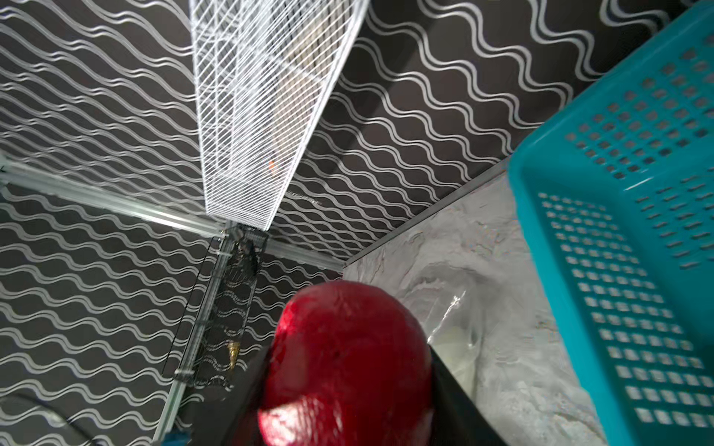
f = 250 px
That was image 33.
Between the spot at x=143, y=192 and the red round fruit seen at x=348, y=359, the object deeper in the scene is the spot at x=143, y=192.
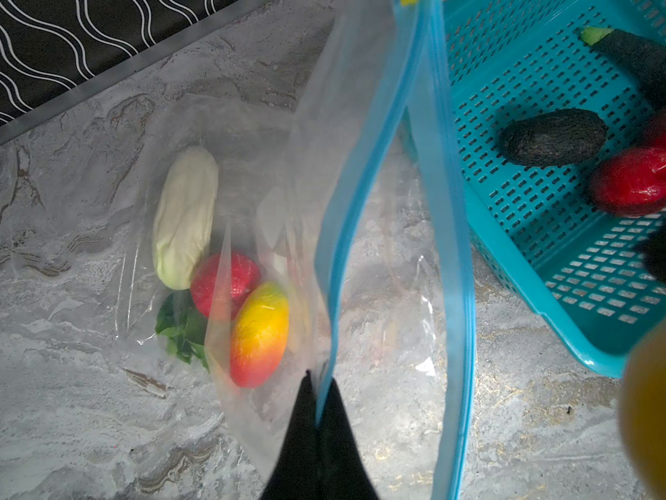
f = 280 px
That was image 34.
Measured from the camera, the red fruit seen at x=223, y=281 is 25.3cm away.
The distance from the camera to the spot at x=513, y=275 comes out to 19.2cm.
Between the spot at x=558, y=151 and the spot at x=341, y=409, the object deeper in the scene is the spot at x=558, y=151.
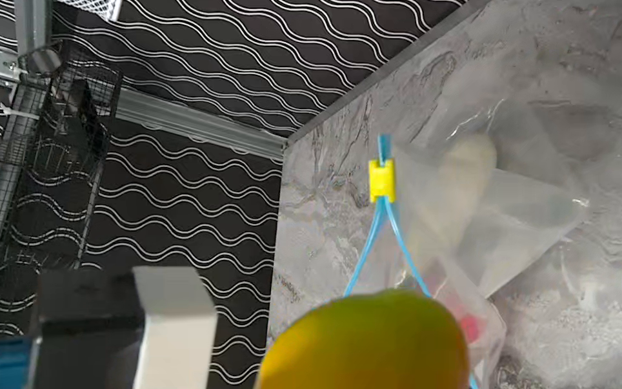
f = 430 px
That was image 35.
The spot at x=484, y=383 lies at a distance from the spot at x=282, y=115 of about 53.8cm.
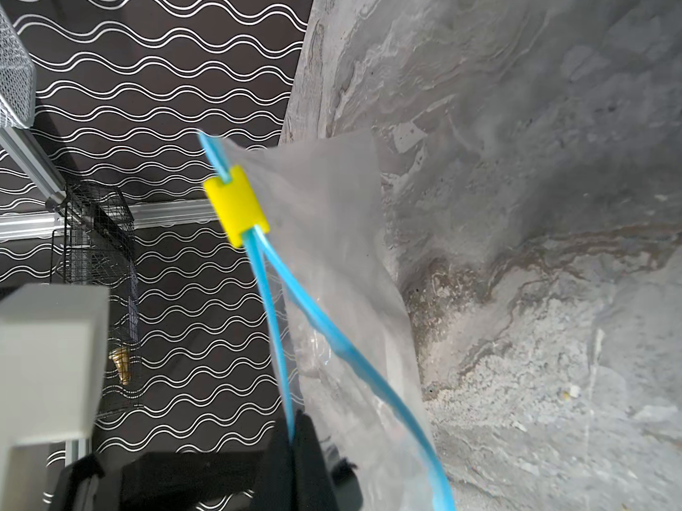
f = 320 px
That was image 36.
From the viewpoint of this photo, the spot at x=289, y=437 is 8.1cm away.
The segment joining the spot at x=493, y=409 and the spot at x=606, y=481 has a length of 5.3cm.
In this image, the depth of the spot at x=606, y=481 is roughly 15.3cm.
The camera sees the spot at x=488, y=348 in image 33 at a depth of 33.3cm.
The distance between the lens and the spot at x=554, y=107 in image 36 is 15.1cm.
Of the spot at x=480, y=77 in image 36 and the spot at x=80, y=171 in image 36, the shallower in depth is the spot at x=480, y=77 in image 36.
